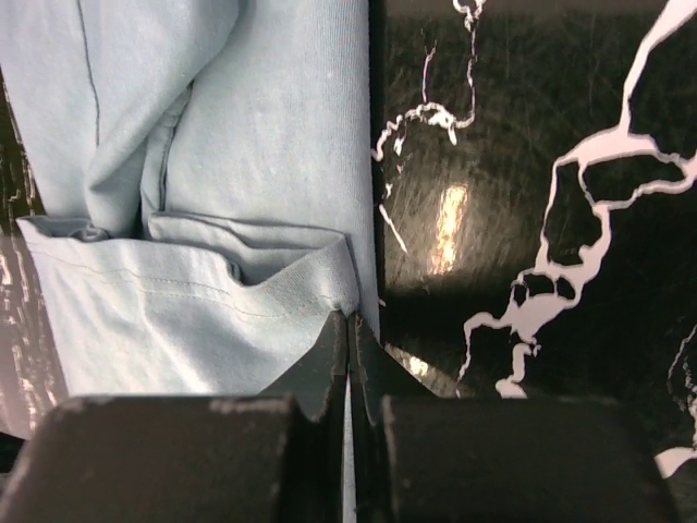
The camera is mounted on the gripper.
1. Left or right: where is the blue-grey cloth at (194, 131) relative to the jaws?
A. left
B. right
A
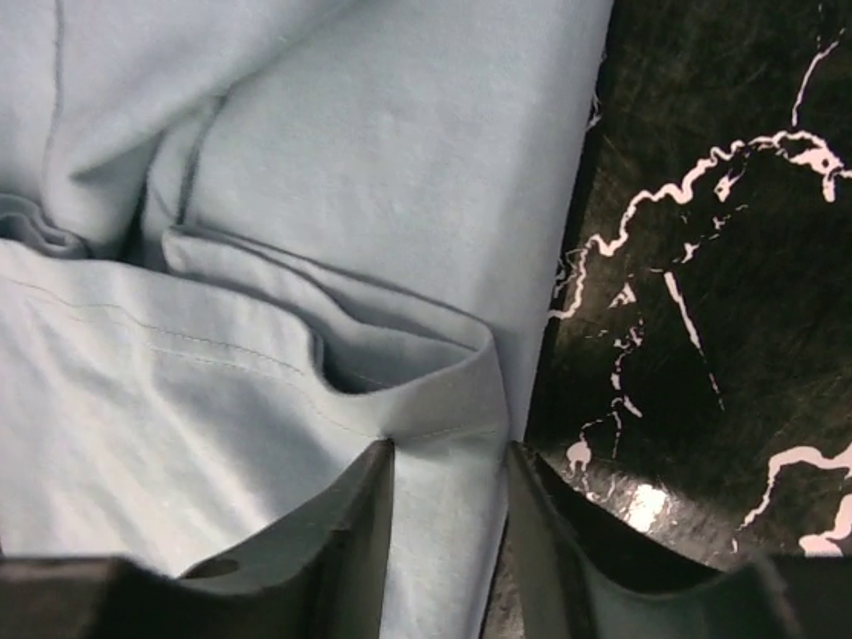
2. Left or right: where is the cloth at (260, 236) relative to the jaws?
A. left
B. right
A
